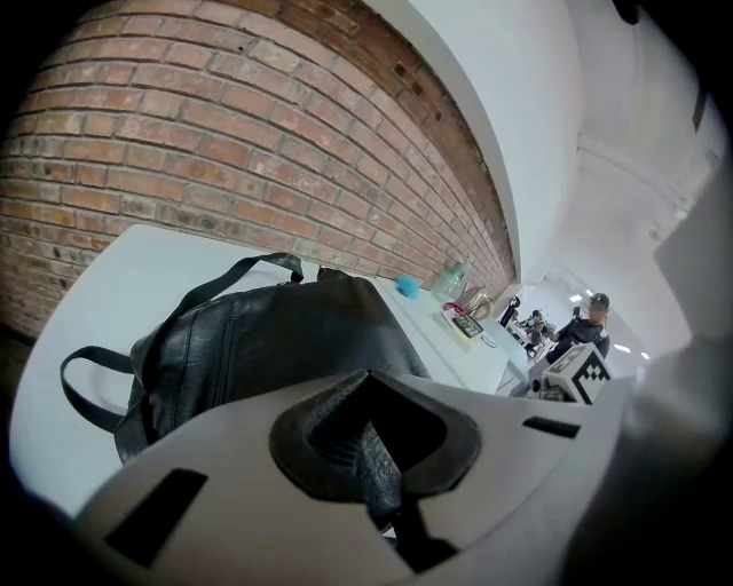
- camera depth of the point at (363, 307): 0.206m.
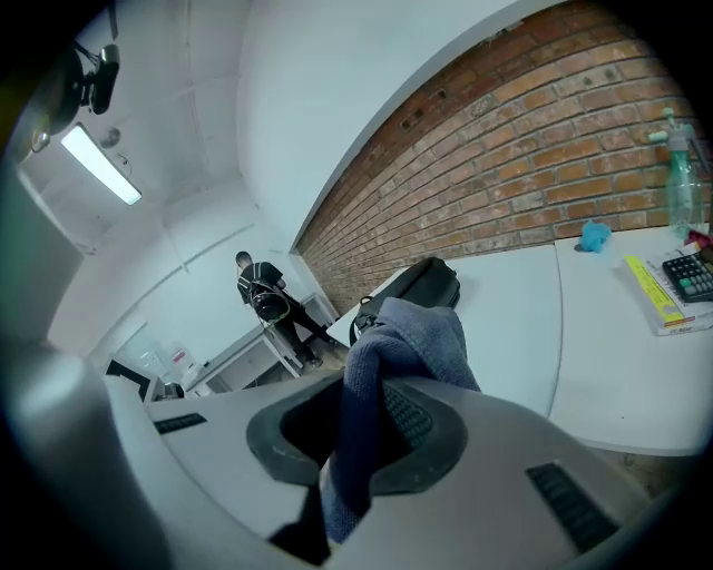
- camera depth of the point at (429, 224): 0.742m.
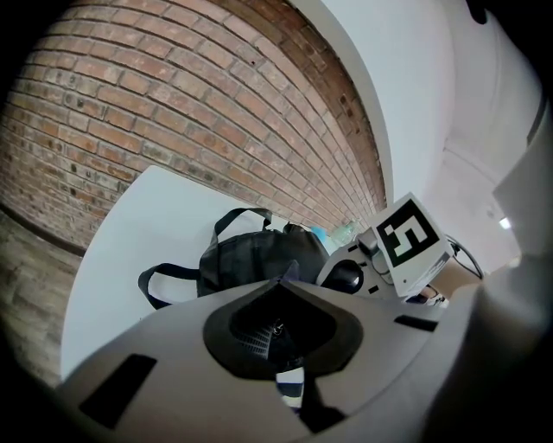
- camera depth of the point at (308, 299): 0.073m.
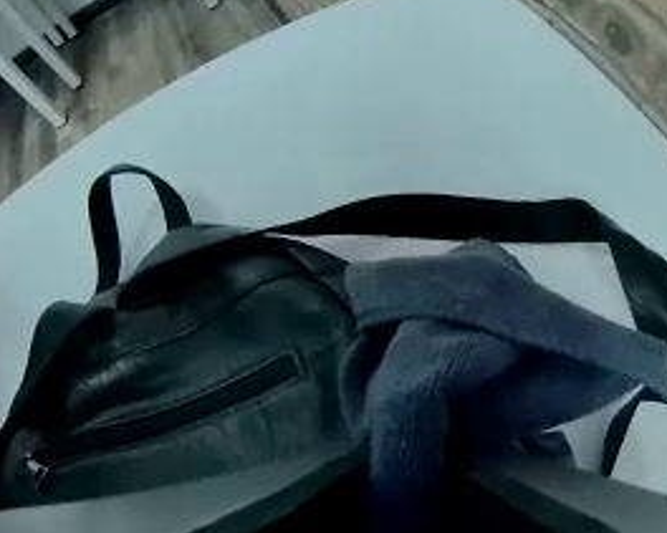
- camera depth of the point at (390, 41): 0.307m.
